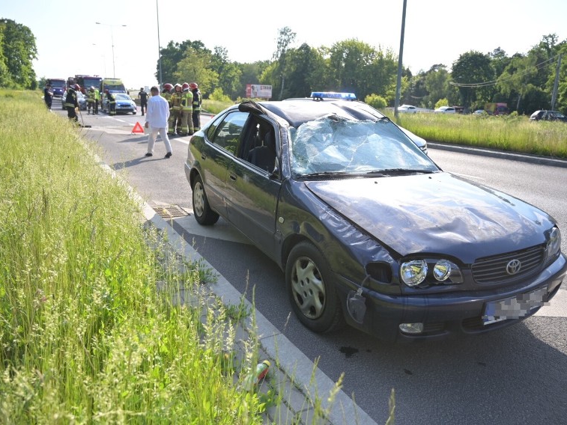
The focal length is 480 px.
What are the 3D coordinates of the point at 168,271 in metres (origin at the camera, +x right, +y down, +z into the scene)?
(-0.75, 0.38, 3.15)

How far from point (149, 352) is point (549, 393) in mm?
2327

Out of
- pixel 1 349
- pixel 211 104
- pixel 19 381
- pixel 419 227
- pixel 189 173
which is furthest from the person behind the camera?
pixel 211 104

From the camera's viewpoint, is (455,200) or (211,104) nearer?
(455,200)

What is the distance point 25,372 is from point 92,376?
59 centimetres

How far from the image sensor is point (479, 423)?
2.57 m

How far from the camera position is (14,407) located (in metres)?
1.61

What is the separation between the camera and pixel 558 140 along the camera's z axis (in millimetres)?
13844

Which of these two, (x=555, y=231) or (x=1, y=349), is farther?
(x=555, y=231)

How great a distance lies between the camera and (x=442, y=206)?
3.33m

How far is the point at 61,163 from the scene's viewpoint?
623 centimetres

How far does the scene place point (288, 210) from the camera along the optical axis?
12.0ft

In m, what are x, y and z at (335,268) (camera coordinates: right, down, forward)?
(0.34, 0.36, 3.05)

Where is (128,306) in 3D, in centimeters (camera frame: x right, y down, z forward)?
(-96, 58, 299)

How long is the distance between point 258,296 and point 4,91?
4120 cm

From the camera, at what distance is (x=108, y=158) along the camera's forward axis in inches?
444

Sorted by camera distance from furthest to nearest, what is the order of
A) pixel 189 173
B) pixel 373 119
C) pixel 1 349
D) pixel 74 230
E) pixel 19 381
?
pixel 189 173
pixel 373 119
pixel 74 230
pixel 1 349
pixel 19 381

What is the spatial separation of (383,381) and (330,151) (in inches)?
79.0

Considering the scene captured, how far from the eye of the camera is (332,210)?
3.27 m

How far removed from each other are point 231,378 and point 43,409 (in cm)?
94

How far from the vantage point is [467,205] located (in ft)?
11.1

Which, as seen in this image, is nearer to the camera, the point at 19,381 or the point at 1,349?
the point at 19,381

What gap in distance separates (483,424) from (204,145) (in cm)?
435
